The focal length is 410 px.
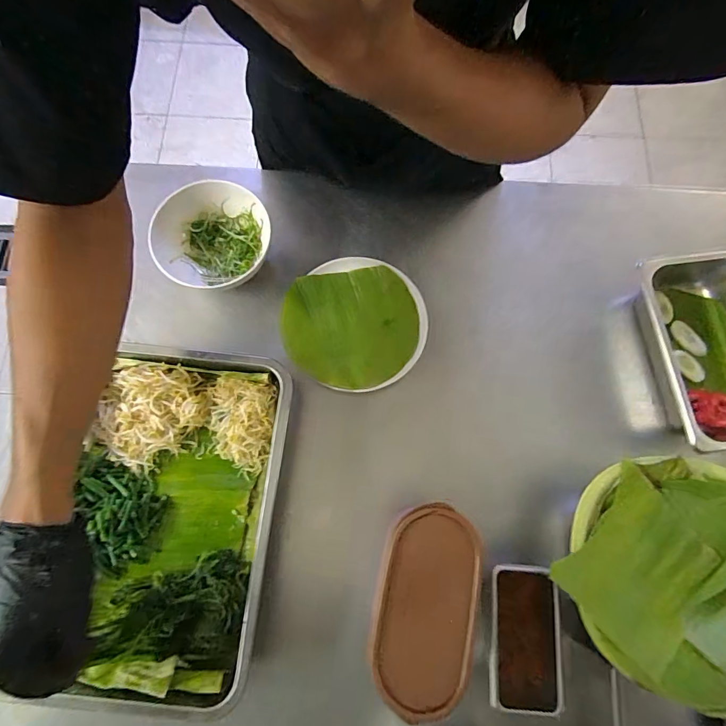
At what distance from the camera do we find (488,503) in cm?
55.1

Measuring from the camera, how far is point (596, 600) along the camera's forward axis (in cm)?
41.8

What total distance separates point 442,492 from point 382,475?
0.085 m

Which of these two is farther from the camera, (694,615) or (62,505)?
(694,615)

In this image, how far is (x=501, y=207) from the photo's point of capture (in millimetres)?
640

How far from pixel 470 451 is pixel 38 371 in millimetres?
498

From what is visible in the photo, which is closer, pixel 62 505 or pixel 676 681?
pixel 62 505

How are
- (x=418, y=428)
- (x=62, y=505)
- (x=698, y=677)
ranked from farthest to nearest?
(x=418, y=428) > (x=698, y=677) > (x=62, y=505)

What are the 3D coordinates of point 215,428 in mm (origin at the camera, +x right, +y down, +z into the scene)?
(-192, 85, 529)

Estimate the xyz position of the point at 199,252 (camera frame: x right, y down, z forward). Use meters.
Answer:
(-0.244, -0.164, 0.605)

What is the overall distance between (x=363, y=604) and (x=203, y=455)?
0.912 feet

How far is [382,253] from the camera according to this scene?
0.634 m

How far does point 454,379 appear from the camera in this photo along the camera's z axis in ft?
1.975

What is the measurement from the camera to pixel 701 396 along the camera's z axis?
1.866ft

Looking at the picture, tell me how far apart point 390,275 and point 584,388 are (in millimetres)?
331

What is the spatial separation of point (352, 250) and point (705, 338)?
547 mm

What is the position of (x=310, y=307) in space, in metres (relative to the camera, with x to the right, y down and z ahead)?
(-0.074, -0.077, 0.566)

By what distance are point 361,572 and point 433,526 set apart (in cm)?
15.7

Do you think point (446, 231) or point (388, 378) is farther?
point (446, 231)

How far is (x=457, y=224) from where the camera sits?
0.643m

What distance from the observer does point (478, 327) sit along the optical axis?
609 mm

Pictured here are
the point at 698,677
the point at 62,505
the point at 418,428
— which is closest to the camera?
the point at 62,505

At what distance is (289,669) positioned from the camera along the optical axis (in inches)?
19.05
